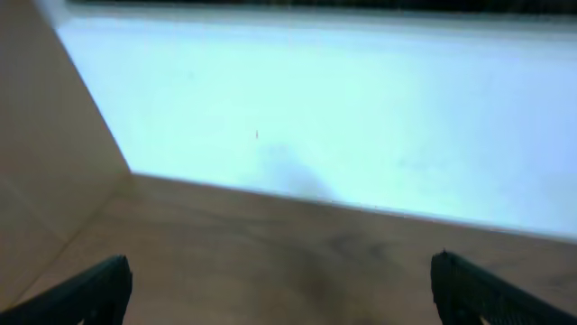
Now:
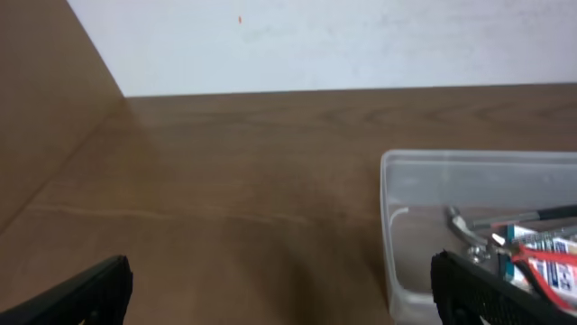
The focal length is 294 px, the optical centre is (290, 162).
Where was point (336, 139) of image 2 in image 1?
[336, 276]
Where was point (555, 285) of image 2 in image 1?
out of view
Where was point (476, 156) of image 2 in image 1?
out of view
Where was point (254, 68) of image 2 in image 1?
[264, 173]
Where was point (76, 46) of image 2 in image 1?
[90, 130]
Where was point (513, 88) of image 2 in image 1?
[522, 241]
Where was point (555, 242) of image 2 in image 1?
out of view
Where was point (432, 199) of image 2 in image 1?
out of view
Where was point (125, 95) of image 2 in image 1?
[132, 170]
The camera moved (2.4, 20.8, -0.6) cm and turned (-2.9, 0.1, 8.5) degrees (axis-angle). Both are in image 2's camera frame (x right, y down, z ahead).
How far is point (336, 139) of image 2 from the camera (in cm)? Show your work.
Match in image 1: (336, 276)
Lens distortion: small
With the camera's turn undone = (336, 276) rotated by (2.9, -0.1, -8.5) degrees = (350, 251)
Parallax in y = 251 − 139 = 112 px
Pixels from centre = 251 − 162 = 89 px
Depth = (focal length × move down − pixels from centre × move ahead) ÷ parallax = (294 × 20.8 − 89 × (-0.6)) ÷ 112 = (6115.2 − (-53.4)) ÷ 112 = 6168.6 ÷ 112 = 55.1 cm
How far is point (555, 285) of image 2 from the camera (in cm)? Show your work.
Match in image 1: out of view, so can't triangulate
Depth ≈ 30.1 cm
